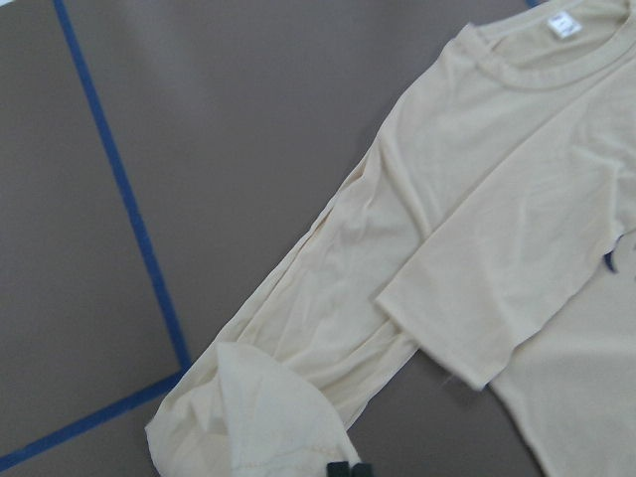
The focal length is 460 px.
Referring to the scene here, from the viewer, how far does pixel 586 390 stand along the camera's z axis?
32.9cm

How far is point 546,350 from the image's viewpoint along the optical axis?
0.339 metres

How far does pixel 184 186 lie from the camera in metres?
0.391

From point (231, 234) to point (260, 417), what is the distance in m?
0.190

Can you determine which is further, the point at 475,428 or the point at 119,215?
the point at 119,215

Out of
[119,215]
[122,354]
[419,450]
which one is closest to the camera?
[419,450]

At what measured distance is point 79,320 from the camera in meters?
0.365

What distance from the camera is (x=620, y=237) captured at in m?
0.352

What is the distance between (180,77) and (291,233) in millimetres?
181

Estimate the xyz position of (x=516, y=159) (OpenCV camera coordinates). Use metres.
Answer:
(0.163, -0.067, 0.381)

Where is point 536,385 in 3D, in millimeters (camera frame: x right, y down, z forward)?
(158, 104, 334)

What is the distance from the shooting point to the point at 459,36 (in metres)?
0.415

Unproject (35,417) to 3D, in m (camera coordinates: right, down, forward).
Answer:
(-0.214, 0.133, 0.347)

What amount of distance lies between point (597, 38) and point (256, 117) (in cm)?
31.3

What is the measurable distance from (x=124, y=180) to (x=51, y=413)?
192 mm

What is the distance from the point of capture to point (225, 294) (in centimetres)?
36.5

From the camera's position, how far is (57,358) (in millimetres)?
358

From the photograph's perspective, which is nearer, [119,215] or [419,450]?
[419,450]

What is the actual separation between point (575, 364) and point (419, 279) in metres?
0.125

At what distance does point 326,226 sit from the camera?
367 millimetres

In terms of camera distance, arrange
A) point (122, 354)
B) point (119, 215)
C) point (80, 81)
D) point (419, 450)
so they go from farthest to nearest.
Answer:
point (80, 81) → point (119, 215) → point (122, 354) → point (419, 450)

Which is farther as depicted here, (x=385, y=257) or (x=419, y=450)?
(x=385, y=257)

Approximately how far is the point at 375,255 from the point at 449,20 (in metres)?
0.235
